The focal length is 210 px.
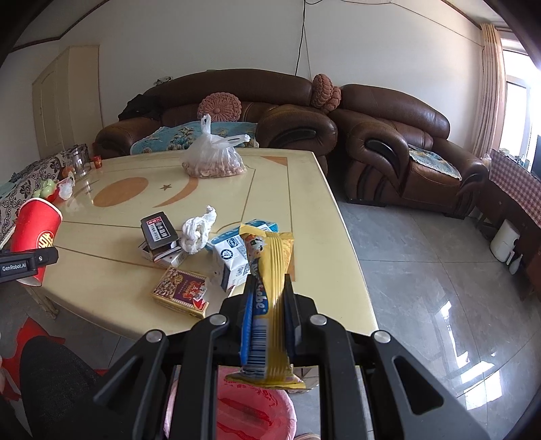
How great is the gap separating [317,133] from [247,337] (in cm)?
123.9

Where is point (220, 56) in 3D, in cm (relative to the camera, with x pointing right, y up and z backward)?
(-45.9, 167.9, -147.7)

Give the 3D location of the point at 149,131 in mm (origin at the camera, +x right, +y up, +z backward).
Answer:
(-1013, 828, -1424)

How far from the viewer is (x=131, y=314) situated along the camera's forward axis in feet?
0.77

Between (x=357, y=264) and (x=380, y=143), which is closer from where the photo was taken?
(x=357, y=264)

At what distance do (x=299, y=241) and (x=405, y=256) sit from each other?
965 millimetres

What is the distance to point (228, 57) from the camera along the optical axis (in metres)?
1.49

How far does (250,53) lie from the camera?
57.70 inches

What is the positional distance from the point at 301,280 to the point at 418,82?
2.49 metres

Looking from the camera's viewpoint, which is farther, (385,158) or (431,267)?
(385,158)

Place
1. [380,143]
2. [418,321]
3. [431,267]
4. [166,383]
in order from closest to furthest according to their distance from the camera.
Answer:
[166,383] < [418,321] < [431,267] < [380,143]

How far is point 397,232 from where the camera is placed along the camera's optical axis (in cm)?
116.4

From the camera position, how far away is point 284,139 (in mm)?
1161

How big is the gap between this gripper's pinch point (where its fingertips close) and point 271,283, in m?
0.02

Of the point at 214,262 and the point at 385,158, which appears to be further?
the point at 385,158

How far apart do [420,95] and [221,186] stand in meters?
2.38

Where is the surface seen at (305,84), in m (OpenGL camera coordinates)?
(0.329, 1.248, -1.471)

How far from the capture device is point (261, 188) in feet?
1.76

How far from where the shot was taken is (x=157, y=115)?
59.44 inches

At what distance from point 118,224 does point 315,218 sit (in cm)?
45.5

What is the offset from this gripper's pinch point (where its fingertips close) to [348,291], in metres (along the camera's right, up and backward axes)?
(0.120, -0.058, -0.158)

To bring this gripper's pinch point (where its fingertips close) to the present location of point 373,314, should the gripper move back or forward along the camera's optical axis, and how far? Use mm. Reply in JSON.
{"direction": "forward", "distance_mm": 123}

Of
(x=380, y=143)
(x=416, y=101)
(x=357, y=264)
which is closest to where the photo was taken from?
(x=357, y=264)

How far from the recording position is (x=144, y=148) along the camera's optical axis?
1.21 metres

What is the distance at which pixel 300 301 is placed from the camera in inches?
3.55

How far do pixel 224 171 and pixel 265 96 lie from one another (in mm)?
1332

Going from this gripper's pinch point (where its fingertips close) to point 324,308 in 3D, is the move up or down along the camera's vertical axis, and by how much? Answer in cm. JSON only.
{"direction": "down", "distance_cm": 7.4}
